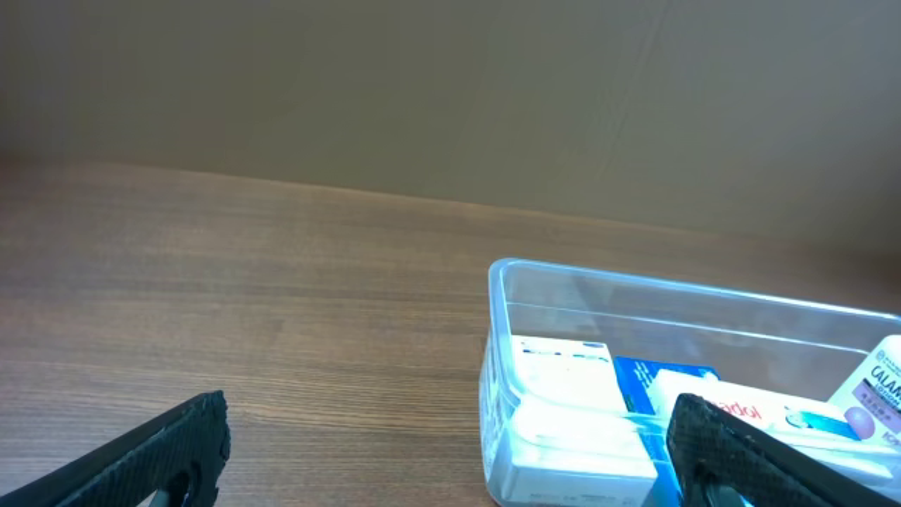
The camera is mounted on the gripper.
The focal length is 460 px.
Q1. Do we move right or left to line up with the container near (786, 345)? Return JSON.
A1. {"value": "right"}

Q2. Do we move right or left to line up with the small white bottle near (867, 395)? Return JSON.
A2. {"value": "right"}

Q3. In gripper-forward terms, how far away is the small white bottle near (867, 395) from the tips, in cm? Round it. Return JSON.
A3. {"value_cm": 16}

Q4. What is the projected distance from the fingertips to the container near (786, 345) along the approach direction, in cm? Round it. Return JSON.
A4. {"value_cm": 20}

